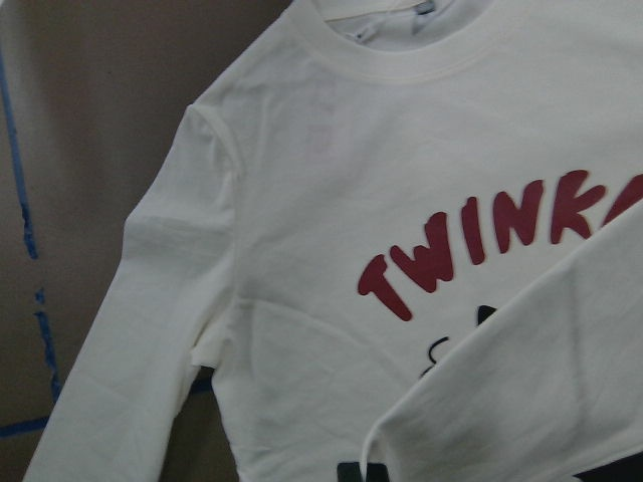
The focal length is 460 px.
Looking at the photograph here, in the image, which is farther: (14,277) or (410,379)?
(14,277)

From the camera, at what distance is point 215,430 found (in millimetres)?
359

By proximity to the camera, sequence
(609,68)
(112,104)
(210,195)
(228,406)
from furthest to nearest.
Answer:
(112,104) > (210,195) > (228,406) > (609,68)

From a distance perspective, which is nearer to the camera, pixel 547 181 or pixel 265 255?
pixel 547 181

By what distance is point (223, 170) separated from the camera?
1.234 feet

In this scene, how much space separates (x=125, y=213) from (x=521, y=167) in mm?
318

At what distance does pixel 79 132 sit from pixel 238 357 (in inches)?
9.95

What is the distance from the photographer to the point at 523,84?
0.316 m

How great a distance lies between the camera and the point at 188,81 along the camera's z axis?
393 millimetres

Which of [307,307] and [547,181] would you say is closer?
[547,181]

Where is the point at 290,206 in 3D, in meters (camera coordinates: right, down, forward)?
(-0.025, -0.025, 0.356)

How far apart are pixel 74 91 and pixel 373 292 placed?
1.084ft

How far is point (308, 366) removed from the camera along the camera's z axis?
340 millimetres

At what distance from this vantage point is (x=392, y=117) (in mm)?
340

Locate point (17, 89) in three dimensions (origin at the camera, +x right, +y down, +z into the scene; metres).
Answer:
(-0.295, -0.145, 0.446)

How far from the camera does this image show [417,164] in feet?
1.090

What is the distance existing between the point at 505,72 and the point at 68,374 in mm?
426

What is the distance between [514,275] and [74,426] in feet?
1.229

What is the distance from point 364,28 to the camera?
35.2cm

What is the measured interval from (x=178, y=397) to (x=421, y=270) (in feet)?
0.707

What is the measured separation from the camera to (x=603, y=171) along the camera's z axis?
0.297 metres

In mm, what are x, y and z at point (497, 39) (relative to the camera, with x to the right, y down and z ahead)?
(122, -139, 324)

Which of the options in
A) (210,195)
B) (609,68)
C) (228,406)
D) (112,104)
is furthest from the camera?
(112,104)
